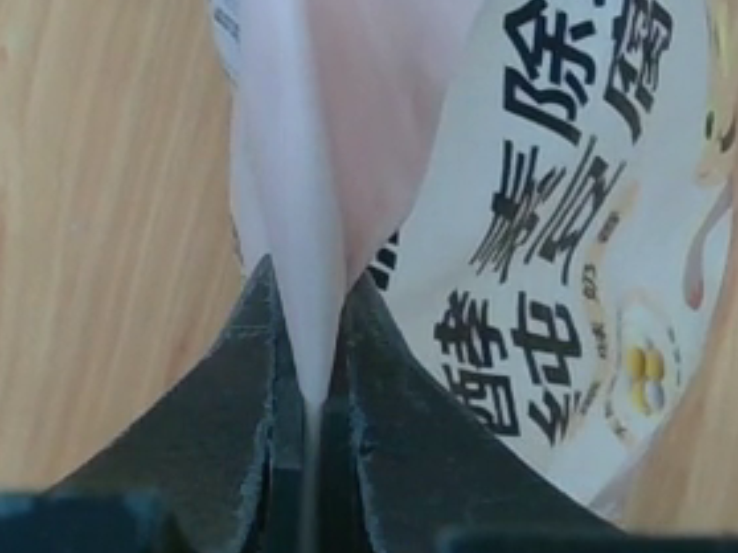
Order pixel [421, 64] and pixel [699, 432] by distance to the camera: which is closest?
Answer: Pixel [421, 64] is the nearer one.
Order pixel [88, 350] and pixel [231, 519] by distance to the camera: which is closest?
Answer: Pixel [231, 519] is the nearer one.
Order pixel [667, 300] and pixel [205, 295] by distance to the camera: which is closest?
Answer: Pixel [667, 300] is the nearer one.
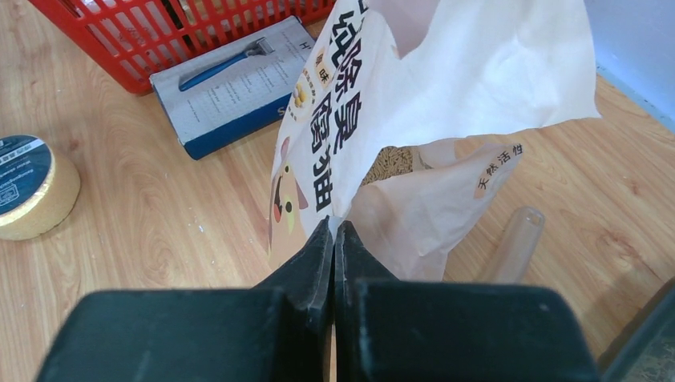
Order pixel [496, 128] and pixel [541, 187] by distance to the camera: which is closest?
Answer: Pixel [496, 128] is the nearer one.
Order pixel [343, 215] and pixel [563, 105] by distance to the camera: which is closest?
Answer: Pixel [563, 105] is the nearer one.
Order pixel [373, 108] and pixel [580, 58] by distance to the camera: which is closest?
Answer: Pixel [580, 58] is the nearer one.
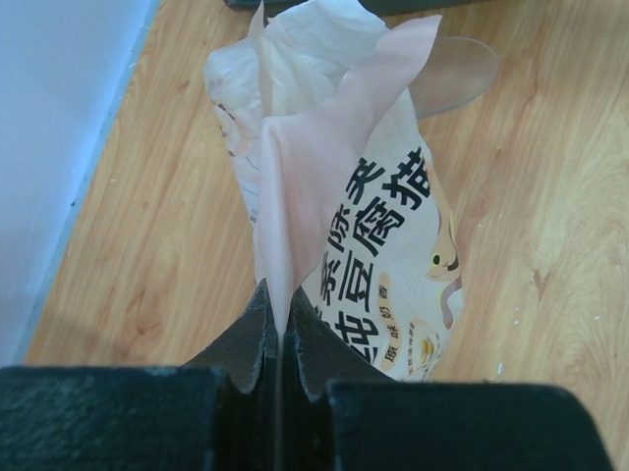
Order pixel [283, 147] and pixel [133, 322] by distance to the camera: which is closest?
Answer: Pixel [283, 147] is the nearer one.
Order pixel [64, 191] and pixel [270, 265] by distance to the camera: which is closest?
Answer: Pixel [270, 265] is the nearer one.
Order pixel [336, 311] and pixel [414, 313] by distance to the camera: which is closest?
Answer: Pixel [336, 311] is the nearer one.
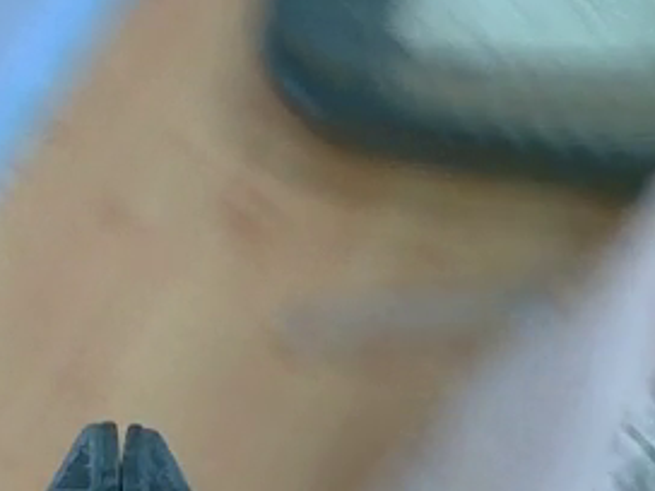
Order pixel [340, 468] and pixel [37, 167] by distance to the camera: which is closest?
Answer: Pixel [340, 468] is the nearer one.
Order pixel [90, 470] and pixel [338, 116] by distance to the camera: which is closest?
Answer: Pixel [90, 470] is the nearer one.
Order pixel [408, 374] and pixel [603, 376] by distance to the camera: which is closest?
Answer: Pixel [603, 376] is the nearer one.
